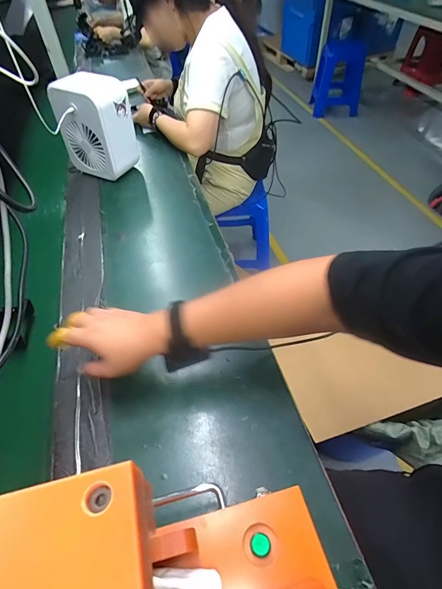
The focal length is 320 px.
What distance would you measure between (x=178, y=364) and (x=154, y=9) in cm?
112.9

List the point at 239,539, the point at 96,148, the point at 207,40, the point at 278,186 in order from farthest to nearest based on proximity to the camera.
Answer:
the point at 278,186, the point at 207,40, the point at 96,148, the point at 239,539

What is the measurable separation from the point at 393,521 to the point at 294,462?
16.5cm

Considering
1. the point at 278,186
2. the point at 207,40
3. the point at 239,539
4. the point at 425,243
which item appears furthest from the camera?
the point at 425,243

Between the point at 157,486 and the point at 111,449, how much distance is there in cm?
8.3

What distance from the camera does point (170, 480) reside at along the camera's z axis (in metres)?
0.394

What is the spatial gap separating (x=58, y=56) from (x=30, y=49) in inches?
7.97

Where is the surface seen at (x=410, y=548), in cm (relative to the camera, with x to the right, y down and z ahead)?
(24.4, 32.8, 40.9)

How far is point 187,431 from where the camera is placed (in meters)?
0.439

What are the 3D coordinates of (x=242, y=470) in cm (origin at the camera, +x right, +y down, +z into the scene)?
(2.8, 22.8, 40.8)

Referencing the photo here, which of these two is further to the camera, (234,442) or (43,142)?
(43,142)

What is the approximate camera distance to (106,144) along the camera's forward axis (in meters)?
0.816

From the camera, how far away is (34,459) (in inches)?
22.30

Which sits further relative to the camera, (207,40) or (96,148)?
(207,40)

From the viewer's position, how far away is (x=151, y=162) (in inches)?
38.03

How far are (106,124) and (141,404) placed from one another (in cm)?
68.0

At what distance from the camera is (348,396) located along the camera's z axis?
2.373 ft

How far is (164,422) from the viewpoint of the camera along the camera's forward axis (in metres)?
0.450

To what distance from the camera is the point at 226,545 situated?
0.864 feet

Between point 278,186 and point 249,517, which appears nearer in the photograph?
point 249,517

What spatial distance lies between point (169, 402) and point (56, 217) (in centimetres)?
60.2

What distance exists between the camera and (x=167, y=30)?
3.458 feet

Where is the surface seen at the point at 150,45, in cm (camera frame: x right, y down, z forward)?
(-49.8, -175.3, 232.2)
